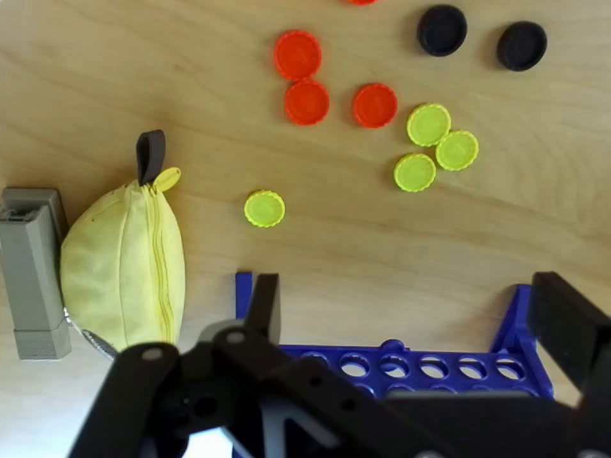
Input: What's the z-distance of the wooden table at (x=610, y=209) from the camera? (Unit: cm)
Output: 38.6 centimetres
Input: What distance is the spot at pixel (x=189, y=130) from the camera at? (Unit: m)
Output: 0.342 metres
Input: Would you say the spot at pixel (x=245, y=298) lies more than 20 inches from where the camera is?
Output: No
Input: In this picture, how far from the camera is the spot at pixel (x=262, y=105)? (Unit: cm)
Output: 33.3 centimetres
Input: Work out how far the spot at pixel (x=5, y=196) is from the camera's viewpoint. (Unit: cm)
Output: 35.9 centimetres
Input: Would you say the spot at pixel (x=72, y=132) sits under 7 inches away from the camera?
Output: No
